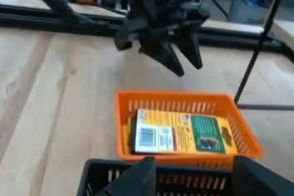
1. Does the TCP fall short of the yellow-and-green crayon box located at (x=183, y=132) after 400 millimeters along its heading? Answer yes or no.
No.
